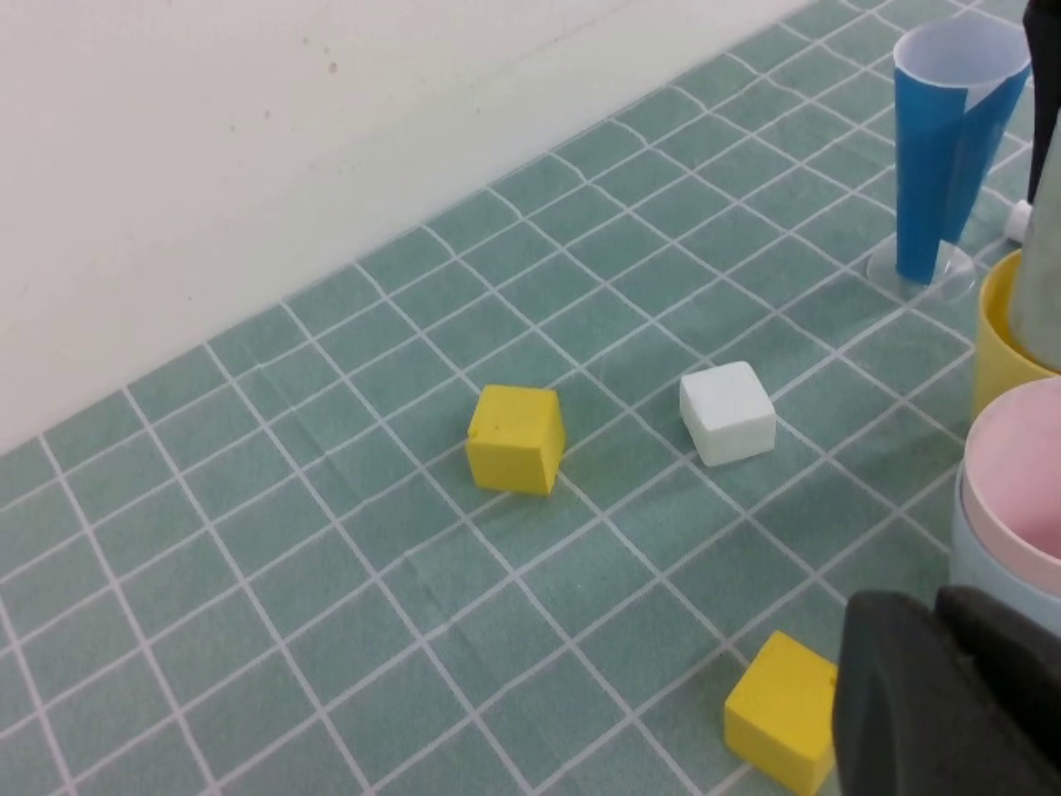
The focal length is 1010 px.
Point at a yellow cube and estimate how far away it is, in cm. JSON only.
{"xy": [518, 427], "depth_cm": 45.6}
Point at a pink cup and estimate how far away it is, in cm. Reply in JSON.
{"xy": [1012, 496], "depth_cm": 35.7}
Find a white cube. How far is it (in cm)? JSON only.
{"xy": [726, 410], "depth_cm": 44.9}
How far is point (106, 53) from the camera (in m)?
0.473
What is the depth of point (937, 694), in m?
0.089
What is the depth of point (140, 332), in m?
0.563
